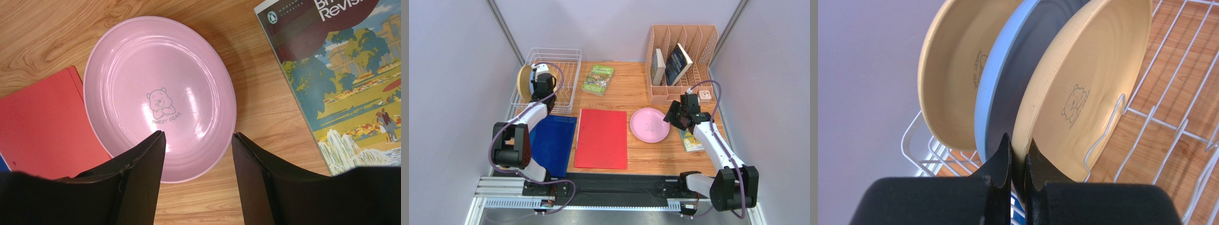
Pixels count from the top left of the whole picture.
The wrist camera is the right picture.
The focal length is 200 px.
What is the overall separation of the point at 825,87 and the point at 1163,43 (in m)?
0.445

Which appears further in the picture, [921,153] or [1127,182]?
[921,153]

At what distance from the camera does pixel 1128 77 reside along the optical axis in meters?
0.230

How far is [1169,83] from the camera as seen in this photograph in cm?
27.9

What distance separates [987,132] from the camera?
0.410 feet

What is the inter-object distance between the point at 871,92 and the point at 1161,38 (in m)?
0.421

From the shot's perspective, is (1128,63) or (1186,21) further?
(1186,21)

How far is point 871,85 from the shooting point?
0.263m

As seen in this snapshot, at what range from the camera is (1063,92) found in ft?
0.528

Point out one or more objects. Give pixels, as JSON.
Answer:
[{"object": "blue plate", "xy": [1004, 89]}]

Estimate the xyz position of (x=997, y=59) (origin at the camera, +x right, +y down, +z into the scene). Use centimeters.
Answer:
(-1.3, -3.1, 11.5)

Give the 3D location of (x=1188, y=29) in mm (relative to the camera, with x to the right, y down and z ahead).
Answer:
(247, -127, 298)

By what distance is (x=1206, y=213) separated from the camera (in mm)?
225

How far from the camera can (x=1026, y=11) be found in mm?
115

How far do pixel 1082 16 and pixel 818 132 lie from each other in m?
0.309

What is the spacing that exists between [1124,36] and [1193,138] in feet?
0.570

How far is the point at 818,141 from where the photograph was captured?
240 mm

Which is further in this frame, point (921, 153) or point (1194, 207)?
point (921, 153)
